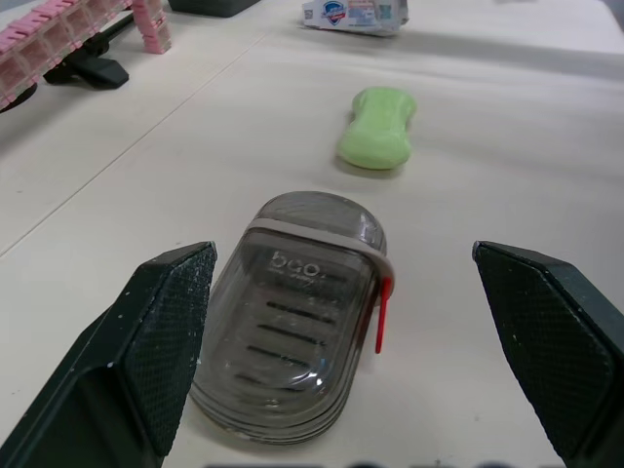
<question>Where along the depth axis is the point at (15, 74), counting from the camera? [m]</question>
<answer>Approx. 0.253 m.</answer>
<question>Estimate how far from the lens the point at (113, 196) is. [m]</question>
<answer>Approx. 0.232 m.</answer>
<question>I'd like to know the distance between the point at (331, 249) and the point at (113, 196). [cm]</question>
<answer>Approx. 15.0 cm.</answer>
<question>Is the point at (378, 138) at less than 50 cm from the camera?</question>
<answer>Yes.</answer>
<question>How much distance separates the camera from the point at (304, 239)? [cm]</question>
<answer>Approx. 16.5 cm.</answer>
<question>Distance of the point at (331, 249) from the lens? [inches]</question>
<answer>Approx. 6.4 in.</answer>
